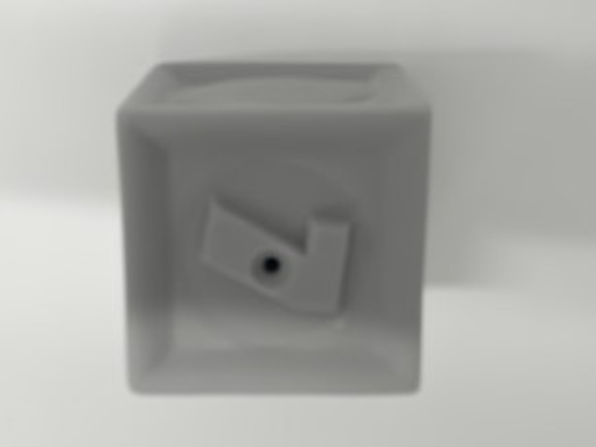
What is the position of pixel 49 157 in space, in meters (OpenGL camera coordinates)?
(-0.057, 0.015, -0.222)

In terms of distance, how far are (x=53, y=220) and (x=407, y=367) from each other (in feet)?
0.305

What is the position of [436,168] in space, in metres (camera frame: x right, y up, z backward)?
(0.032, 0.013, -0.223)

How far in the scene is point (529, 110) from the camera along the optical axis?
219 millimetres

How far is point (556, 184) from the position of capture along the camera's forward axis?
8.82 inches

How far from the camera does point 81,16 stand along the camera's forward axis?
213 mm

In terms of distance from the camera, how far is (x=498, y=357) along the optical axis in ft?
0.776

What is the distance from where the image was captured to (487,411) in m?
0.241

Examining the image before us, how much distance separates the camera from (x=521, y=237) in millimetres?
228

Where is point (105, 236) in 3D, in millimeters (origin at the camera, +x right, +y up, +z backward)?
(-45, -3, -227)

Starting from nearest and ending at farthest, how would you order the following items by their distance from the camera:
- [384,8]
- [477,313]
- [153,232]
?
[153,232], [384,8], [477,313]

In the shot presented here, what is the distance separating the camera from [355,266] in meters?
0.177

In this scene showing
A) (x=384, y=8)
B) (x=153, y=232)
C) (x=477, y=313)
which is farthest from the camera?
(x=477, y=313)

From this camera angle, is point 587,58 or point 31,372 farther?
point 31,372

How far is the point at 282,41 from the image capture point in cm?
21.5

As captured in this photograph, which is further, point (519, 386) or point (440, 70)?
point (519, 386)

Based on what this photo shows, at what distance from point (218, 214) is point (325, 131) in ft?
0.077

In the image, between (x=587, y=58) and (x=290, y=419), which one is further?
(x=290, y=419)

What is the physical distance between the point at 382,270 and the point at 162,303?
4.0 centimetres

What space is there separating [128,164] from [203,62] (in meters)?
0.058

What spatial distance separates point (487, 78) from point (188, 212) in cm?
8.2

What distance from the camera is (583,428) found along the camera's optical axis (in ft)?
0.793
